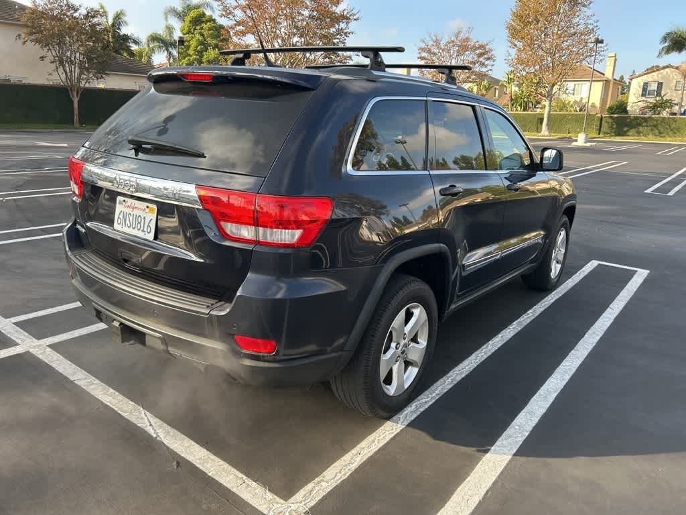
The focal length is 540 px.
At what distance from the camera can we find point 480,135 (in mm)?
3820

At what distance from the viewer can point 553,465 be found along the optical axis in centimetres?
275

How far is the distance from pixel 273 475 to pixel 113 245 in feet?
4.70

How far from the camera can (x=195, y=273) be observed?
248 centimetres

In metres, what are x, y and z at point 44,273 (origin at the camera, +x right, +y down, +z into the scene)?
(-2.90, 0.16, 5.22)

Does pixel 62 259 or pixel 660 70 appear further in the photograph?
pixel 660 70

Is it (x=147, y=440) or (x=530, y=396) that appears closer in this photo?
(x=147, y=440)

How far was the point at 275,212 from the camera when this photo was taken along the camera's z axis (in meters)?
2.26

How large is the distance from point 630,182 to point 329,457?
16.2 meters

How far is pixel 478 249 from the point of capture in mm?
3682

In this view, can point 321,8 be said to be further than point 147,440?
Yes

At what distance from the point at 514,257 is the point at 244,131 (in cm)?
269

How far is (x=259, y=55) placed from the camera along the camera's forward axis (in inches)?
1187

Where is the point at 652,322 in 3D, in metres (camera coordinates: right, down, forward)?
(2.74, 0.58, 4.75)

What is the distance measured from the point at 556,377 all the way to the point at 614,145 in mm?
39501

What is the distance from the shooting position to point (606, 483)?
8.61 feet

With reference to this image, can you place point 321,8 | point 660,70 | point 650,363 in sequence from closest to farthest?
point 650,363 < point 321,8 < point 660,70

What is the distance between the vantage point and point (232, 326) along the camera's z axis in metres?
2.35

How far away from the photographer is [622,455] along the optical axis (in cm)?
285

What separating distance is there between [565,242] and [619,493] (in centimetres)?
358

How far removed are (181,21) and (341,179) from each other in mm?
60409

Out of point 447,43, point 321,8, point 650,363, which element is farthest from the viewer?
point 447,43

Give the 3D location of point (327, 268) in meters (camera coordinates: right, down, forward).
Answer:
(-0.07, 0.05, 2.41)
